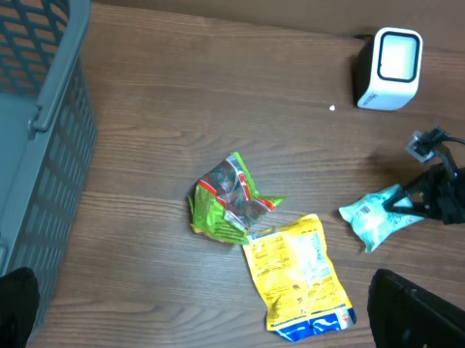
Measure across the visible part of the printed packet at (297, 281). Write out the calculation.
Real size ≈ 12.3 cm
Edge pixels: (261, 295), (333, 269)
Apparent size = √((333 − 261)² + (295 − 269)²) = 77 px
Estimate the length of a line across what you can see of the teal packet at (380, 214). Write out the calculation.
Real size ≈ 7.0 cm
Edge pixels: (367, 194), (392, 232)
Apparent size = √((392 − 367)² + (232 − 194)²) = 45 px
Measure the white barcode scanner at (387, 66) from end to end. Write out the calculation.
Real size ≈ 14.1 cm
Edge pixels: (383, 109), (391, 27)
Apparent size = √((391 − 383)² + (109 − 27)²) = 82 px
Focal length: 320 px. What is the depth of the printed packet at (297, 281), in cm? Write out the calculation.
Depth = focal length × real size ÷ apparent size = 320 × 12.3 ÷ 77 = 51.1 cm
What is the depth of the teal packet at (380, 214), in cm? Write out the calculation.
Depth = focal length × real size ÷ apparent size = 320 × 7.0 ÷ 45 = 49.8 cm
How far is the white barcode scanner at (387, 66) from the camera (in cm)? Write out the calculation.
Depth = focal length × real size ÷ apparent size = 320 × 14.1 ÷ 82 = 55.0 cm
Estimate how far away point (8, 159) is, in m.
0.489
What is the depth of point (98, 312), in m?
0.461
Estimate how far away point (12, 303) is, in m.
0.082
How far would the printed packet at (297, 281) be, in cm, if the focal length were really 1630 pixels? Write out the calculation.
Depth = focal length × real size ÷ apparent size = 1630 × 12.3 ÷ 77 = 260.4 cm
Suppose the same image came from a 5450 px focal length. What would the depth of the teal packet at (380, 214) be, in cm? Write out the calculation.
Depth = focal length × real size ÷ apparent size = 5450 × 7.0 ÷ 45 = 847.8 cm
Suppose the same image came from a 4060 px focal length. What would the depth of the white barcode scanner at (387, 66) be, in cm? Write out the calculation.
Depth = focal length × real size ÷ apparent size = 4060 × 14.1 ÷ 82 = 698.1 cm
